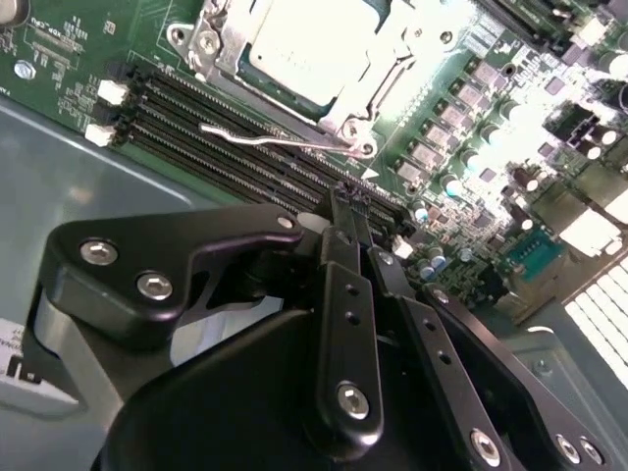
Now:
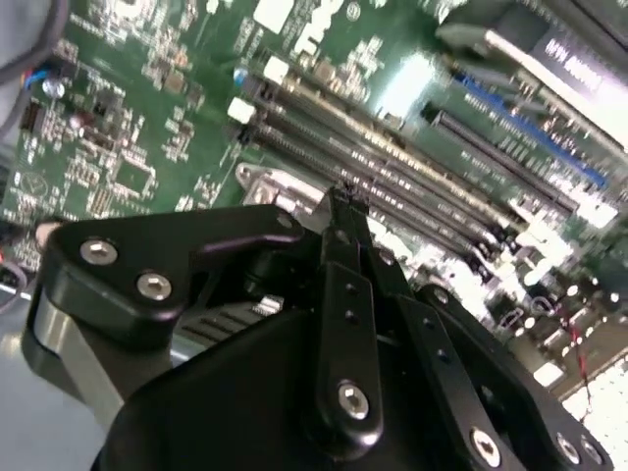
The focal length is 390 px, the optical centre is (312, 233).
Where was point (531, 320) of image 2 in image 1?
[611, 134]
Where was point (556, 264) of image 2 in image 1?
out of view
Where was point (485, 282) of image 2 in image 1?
[560, 54]
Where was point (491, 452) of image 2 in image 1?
on the gripper
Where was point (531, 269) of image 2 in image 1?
[620, 54]
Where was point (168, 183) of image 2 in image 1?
out of view
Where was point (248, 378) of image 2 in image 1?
on the gripper
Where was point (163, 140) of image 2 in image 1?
out of view
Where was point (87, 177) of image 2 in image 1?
out of view
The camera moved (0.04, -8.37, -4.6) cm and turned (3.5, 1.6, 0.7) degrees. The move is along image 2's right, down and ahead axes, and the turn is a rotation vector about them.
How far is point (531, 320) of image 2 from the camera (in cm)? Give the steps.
Same point in image 1: (611, 134)
Lens distortion: small
Corrected for the turn = (611, 134) rotated by (-3.5, -1.6, -0.7) degrees = (589, 157)
Disparity in y = 157 - 320 = -163 px
Pixels from centre = 157 - 233 = -76 px
Depth = (focal length * move down - pixels from centre * move ahead) / disparity = (390 * (-8.37) - (-76) * (-4.6)) / (-163) = (-3264.3 - 349.6) / (-163) = -3613.9 / (-163) = 22.2 cm
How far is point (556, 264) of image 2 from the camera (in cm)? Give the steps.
Same point in image 1: out of view, so can't triangulate
Depth by eye: about 21.4 cm
